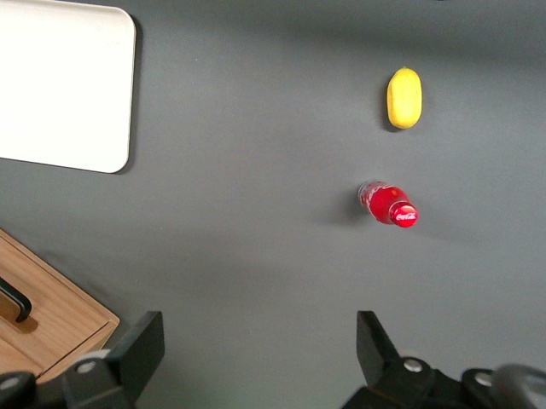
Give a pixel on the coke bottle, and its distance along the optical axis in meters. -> (388, 205), 0.387 metres
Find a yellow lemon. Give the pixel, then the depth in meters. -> (404, 97), 0.461 metres
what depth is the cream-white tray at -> Around 0.538 metres.
